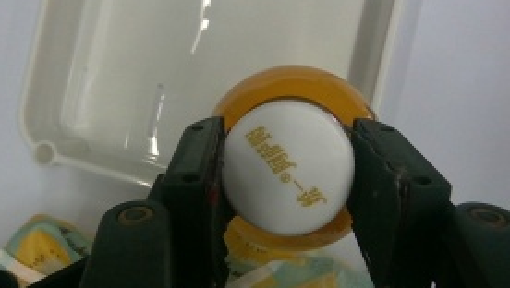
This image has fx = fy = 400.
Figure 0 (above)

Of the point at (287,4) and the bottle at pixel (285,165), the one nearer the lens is the bottle at pixel (285,165).
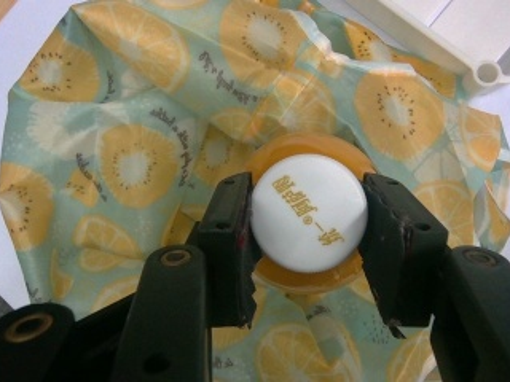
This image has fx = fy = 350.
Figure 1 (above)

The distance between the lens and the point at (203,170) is 9.4 inches.
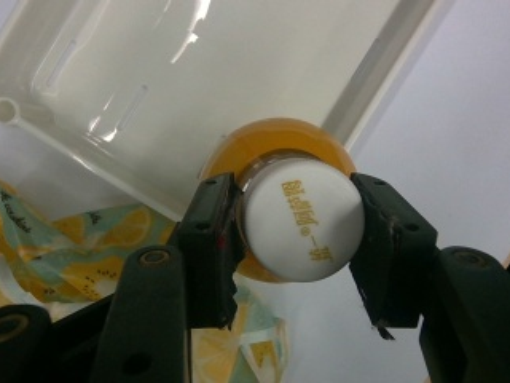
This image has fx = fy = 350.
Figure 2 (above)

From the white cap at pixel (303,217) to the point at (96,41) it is 8.5 inches.
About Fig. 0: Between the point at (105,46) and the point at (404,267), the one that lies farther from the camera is the point at (105,46).
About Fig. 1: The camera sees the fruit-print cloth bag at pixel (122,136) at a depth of 7.4 inches.
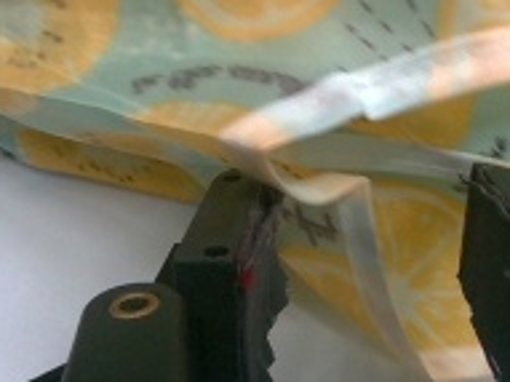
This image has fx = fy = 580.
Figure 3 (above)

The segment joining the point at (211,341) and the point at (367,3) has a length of 2.7 inches.
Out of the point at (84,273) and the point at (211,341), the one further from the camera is the point at (84,273).
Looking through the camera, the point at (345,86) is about 4.0 inches away.
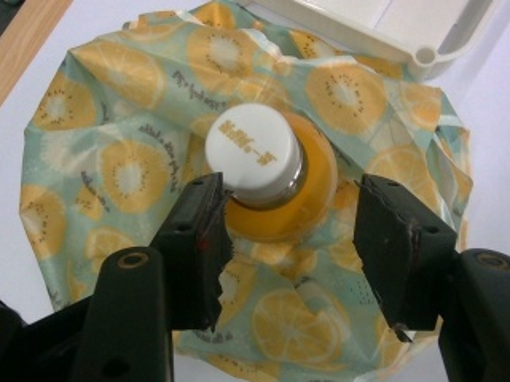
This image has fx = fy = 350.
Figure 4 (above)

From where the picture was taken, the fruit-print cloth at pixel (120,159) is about 8.7 inches away.
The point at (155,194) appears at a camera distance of 9.0 inches.
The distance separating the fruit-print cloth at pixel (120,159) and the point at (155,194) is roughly 1.2 inches.
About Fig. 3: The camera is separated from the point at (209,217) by 3.4 inches.
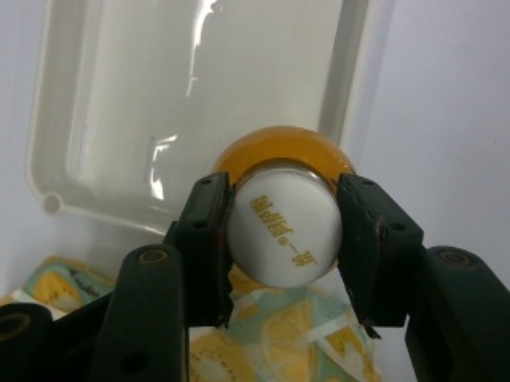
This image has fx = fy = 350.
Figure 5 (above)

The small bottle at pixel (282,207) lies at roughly 3.6 inches from the camera.
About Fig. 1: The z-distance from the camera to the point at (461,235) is 6.9 inches.
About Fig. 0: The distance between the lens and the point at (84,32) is 10.5 inches.
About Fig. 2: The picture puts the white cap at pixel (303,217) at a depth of 3.5 inches.
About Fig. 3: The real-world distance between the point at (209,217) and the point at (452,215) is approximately 1.8 inches.
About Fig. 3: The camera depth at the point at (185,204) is 6.2 inches.
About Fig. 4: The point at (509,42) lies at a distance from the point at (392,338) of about 9.6 inches.
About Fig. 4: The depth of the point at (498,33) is 10.4 inches.
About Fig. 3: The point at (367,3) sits 4.2 inches from the camera.
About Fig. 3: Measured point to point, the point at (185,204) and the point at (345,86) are 2.7 inches apart.
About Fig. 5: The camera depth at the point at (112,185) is 10.4 inches.
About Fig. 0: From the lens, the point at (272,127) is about 3.7 inches away.
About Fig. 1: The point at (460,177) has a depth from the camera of 6.5 inches.
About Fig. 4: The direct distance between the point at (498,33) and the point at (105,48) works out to 11.2 inches.
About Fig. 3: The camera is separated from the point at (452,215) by 4.1 inches.
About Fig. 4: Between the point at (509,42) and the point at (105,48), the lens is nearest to the point at (105,48).
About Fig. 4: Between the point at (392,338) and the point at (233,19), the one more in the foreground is the point at (392,338).
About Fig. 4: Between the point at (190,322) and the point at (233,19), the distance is 8.7 inches.
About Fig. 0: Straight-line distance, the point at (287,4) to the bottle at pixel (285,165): 7.3 inches.
